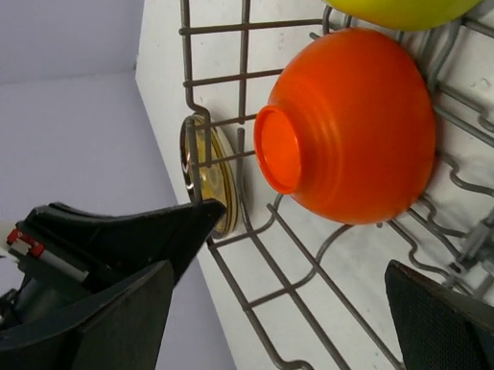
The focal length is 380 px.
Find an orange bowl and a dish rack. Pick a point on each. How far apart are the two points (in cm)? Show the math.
Orange bowl: pixel (343, 137), depth: about 17.3 cm
Dish rack: pixel (474, 247), depth: about 18.4 cm
Offset across the image: about 8.4 cm
Depth offset = 18.4 - 17.3 = 1.1 cm
Distance = sqrt(offset across the image^2 + depth offset^2) = sqrt(8.4^2 + 1.1^2) = 8.5 cm
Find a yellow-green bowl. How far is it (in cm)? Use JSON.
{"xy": [408, 6], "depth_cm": 14.2}
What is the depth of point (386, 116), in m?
0.171
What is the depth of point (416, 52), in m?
0.184
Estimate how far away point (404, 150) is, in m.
0.175
